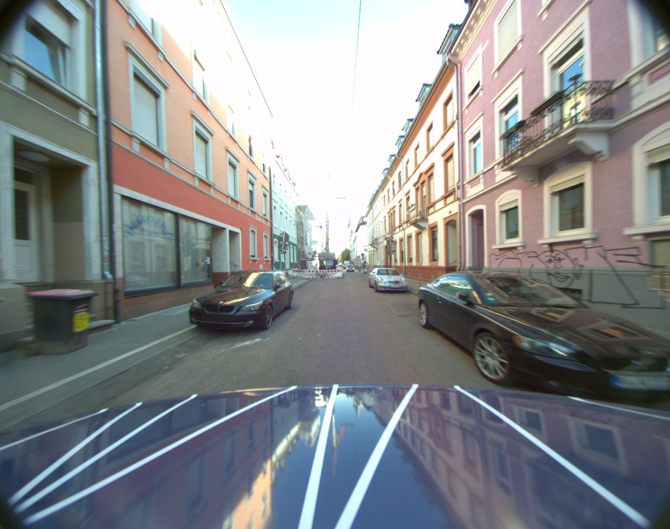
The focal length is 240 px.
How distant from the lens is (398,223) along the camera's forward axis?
24.4m

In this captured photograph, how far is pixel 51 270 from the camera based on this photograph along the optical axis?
544 centimetres

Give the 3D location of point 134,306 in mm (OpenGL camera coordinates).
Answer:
(-5682, -1100, -6634)

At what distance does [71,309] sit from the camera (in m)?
4.02

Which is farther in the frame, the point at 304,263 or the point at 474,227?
the point at 304,263

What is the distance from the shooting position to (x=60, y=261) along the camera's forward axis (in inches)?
214

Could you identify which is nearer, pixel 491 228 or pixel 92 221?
pixel 92 221

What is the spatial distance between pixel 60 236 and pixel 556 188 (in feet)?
41.5

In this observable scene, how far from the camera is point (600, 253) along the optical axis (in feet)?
18.1

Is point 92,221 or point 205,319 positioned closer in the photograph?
point 205,319

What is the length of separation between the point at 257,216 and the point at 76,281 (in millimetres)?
11846

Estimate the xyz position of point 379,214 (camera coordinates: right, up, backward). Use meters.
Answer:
(6.58, 7.90, -35.53)

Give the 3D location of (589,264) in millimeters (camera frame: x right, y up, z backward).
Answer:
(6162, 65, -5731)

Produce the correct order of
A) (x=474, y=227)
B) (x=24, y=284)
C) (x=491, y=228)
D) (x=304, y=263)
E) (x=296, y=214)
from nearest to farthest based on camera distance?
(x=24, y=284)
(x=491, y=228)
(x=474, y=227)
(x=296, y=214)
(x=304, y=263)

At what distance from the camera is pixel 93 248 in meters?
5.56

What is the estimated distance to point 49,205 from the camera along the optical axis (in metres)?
5.40

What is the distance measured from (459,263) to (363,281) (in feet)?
34.5

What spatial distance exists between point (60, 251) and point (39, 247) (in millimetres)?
372

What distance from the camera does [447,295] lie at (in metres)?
4.84

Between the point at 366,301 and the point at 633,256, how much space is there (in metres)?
7.58

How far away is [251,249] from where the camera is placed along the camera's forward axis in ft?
51.9

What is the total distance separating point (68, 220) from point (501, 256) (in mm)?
12913

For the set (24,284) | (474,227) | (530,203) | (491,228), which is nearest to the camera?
(24,284)
